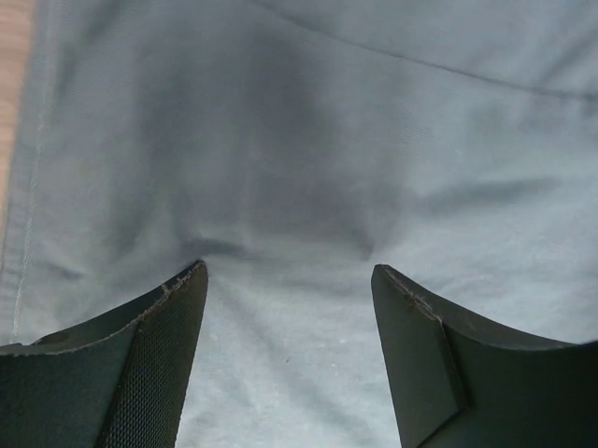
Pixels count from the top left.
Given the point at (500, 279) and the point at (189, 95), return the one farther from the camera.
the point at (500, 279)
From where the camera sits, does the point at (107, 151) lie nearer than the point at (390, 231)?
yes
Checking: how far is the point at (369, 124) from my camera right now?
about 13.7 cm
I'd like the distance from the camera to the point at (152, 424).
about 9.1 cm
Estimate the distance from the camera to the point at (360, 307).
about 18.1 cm
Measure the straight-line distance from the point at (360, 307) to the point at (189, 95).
about 12.2 cm
